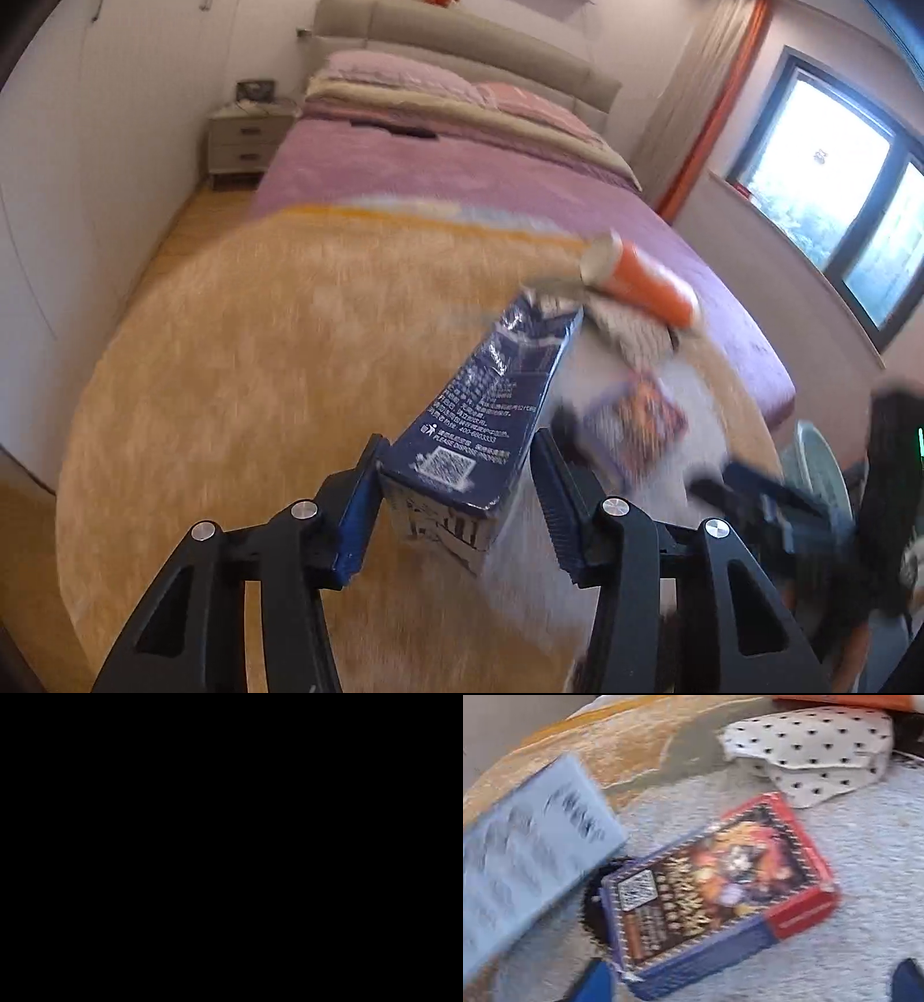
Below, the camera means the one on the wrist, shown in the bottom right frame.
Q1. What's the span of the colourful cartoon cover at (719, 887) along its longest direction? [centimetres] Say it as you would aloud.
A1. ten centimetres

